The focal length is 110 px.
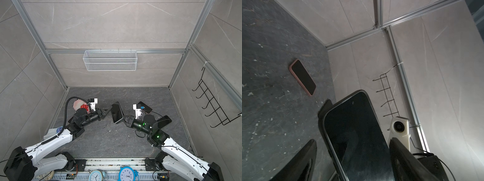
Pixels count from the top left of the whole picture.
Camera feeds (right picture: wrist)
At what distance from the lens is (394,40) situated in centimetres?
72.9

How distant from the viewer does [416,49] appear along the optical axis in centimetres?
71.5

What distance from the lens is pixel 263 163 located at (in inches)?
9.27

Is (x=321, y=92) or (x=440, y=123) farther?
(x=440, y=123)

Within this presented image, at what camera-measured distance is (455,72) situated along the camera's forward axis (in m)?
0.671

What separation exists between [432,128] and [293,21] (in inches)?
36.07

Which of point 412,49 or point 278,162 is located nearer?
point 278,162

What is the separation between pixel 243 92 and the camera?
220 mm

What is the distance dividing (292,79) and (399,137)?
393 millimetres

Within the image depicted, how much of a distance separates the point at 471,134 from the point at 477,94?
208 mm

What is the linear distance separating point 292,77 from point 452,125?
0.857 meters

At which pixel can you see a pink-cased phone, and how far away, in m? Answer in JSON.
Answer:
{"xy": [302, 77], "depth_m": 0.418}

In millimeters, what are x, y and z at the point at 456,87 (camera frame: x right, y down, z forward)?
(537, -18, 666)

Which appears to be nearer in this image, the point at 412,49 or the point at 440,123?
the point at 440,123

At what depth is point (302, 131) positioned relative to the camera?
0.371m

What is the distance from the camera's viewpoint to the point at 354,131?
0.437 feet

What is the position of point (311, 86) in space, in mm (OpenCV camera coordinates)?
(-241, -16, 466)

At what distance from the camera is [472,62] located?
0.659 meters
